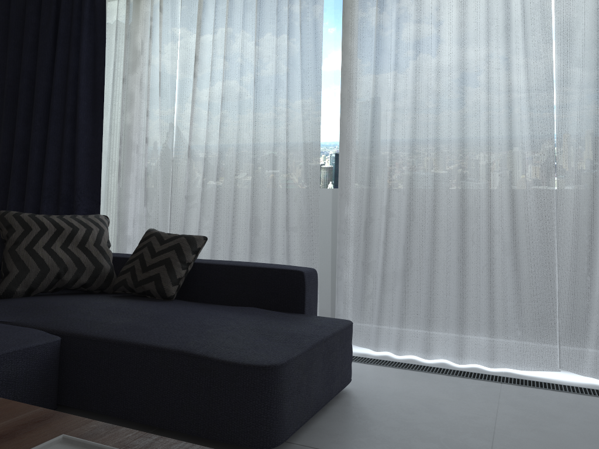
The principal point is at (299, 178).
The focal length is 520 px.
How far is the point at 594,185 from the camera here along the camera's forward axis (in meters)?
2.49

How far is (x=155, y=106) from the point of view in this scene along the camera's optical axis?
373 centimetres

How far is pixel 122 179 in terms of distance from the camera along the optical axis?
148 inches

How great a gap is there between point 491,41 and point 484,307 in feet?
4.63

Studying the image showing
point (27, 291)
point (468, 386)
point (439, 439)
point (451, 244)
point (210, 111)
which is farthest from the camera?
point (210, 111)

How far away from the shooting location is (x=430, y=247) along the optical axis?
2.81 metres

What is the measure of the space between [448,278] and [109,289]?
6.02 feet

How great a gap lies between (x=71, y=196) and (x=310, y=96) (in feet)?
6.69

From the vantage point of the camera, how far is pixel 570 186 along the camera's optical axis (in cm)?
259

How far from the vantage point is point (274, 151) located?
3.29 meters

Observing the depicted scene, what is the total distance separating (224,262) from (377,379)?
3.10 feet

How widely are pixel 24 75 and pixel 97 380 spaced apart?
314 cm

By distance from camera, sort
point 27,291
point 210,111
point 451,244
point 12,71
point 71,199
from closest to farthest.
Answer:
point 27,291, point 451,244, point 210,111, point 71,199, point 12,71

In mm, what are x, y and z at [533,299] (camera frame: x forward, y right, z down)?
(2611, 1181, 610)

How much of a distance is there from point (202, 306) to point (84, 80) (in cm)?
234

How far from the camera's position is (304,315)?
237cm

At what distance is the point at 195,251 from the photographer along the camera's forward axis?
267cm

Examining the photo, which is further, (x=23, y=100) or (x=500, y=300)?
(x=23, y=100)

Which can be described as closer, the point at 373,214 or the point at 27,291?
the point at 27,291

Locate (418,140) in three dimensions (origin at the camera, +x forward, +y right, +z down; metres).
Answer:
(2.87, 0.66, -0.21)

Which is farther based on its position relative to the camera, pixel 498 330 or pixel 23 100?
pixel 23 100

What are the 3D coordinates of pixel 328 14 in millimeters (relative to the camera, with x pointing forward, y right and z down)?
(3358, 188, -1063)

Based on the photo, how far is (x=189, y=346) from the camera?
1.74 metres
